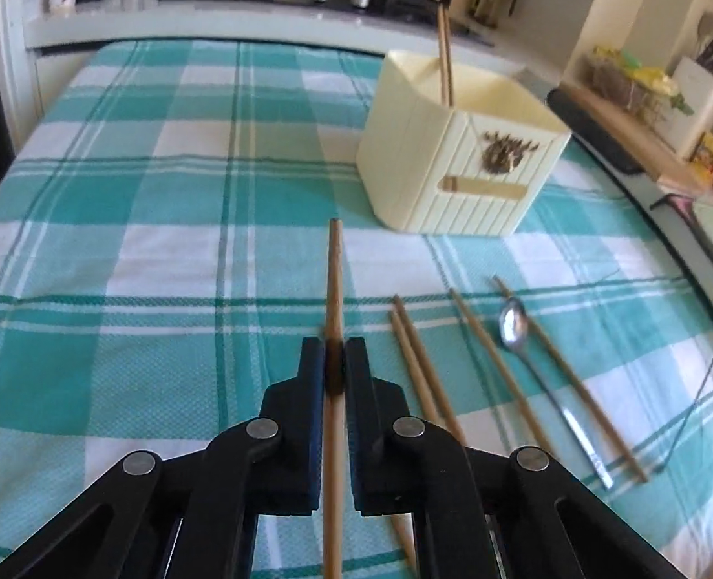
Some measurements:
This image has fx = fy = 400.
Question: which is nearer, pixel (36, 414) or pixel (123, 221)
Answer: pixel (36, 414)

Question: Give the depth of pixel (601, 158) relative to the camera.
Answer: 59.4 cm

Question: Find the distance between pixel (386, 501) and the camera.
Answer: 6.6 cm

